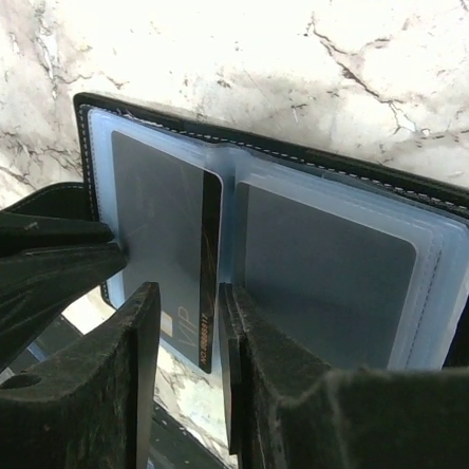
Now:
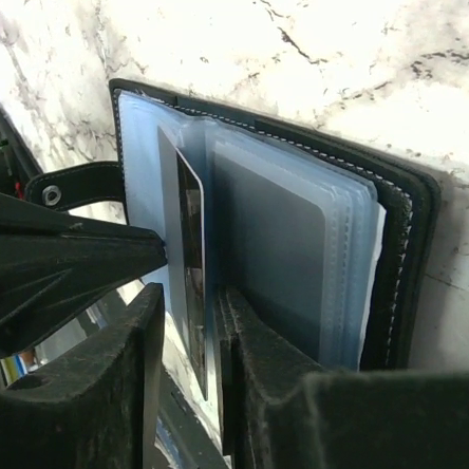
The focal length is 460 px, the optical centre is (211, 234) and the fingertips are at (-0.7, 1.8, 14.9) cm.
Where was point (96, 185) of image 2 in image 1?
[58, 207]
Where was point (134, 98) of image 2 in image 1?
[114, 118]
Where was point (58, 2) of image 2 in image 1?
out of view
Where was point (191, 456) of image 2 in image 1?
[172, 466]
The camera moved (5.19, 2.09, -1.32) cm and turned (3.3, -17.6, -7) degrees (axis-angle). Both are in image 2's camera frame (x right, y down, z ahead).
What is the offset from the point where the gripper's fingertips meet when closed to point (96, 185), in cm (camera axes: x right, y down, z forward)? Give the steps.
Same point in image 1: (58, 207)
Lens distortion: small
Corrected for the turn = (58, 207) rotated by (-3.3, 17.6, 7) degrees = (207, 225)
Shift in x = 207 - 96 = 111 px
Pixels from centre = 207 - 211 = -4 px
Depth = (focal length * move right - pixels from centre * move ahead) / shift = (460 * 5.19 - (-4) * (-1.32)) / 111 = (2387.4 - 5.28) / 111 = 2382.12 / 111 = 21.5 cm
Right of the camera = (x - centre x) * depth / focal length = (96 - 211) * 21.5 / 460 = -5.4 cm
Down from the camera = (y - centre y) * depth / focal length = (185 - 234) * 21.5 / 460 = -2.3 cm
Offset = (right, down, depth) - fingertips = (-5.4, -2.3, 21.5) - (-0.7, 1.8, 14.9) = (-4.7, -4.1, 6.6) cm
Is that point where the fingertips would close? no
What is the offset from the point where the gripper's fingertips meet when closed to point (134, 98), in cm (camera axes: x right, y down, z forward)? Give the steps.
Same point in image 1: (114, 118)
Lens distortion: small
Corrected for the turn = (114, 118) rotated by (-3.3, 17.6, 7) degrees = (270, 145)
Shift in x = 270 - 134 = 136 px
Pixels from centre = 270 - 211 = 59 px
Depth = (focal length * move right - pixels from centre * move ahead) / shift = (460 * 5.19 - 59 * (-1.32)) / 136 = (2387.4 - (-77.88)) / 136 = 2465.28 / 136 = 18.1 cm
Right of the camera = (x - centre x) * depth / focal length = (134 - 211) * 18.1 / 460 = -3.0 cm
Down from the camera = (y - centre y) * depth / focal length = (98 - 234) * 18.1 / 460 = -5.4 cm
Offset = (right, down, depth) - fingertips = (-3.0, -5.4, 18.1) - (-0.7, 1.8, 14.9) = (-2.3, -7.2, 3.2) cm
Is that point where the fingertips would close? no
